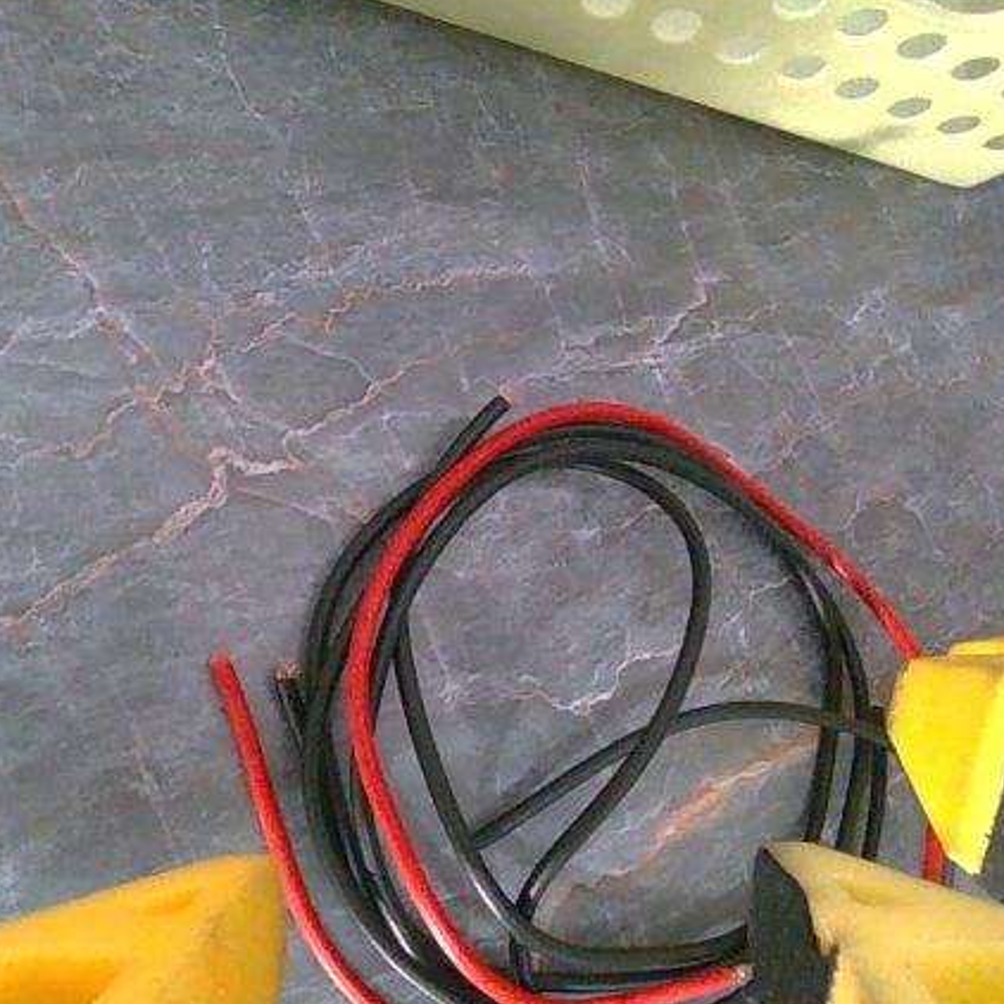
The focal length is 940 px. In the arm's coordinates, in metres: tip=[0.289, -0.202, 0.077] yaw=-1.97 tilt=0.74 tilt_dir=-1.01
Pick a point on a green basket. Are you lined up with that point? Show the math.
Green basket: at (826, 60)
Spot straight below the gripper: (343, 818)
Offset right in the picture ≈ 0.085 m
Offset up in the picture ≈ 0.137 m
Picture right, in the arm's axes = (cos(yaw), sin(yaw)) = (cos(-1.97), sin(-1.97)) = (-0.389, -0.921)
Picture up, in the arm's axes = (-sin(yaw), cos(yaw)) = (0.921, -0.389)
Move = offset right × picture right + offset up × picture up = 0.085 × (-0.389, -0.921) + 0.137 × (0.921, -0.389) = (0.093, -0.132) m
Goal = tip + move = (0.289, -0.202) + (0.093, -0.132) = (0.382, -0.334) m
Distance to move = √(0.093² + (-0.132)²) = 0.161 m
Lined up (within 0.02 m)? 0.161 ≥ 0.02, so no
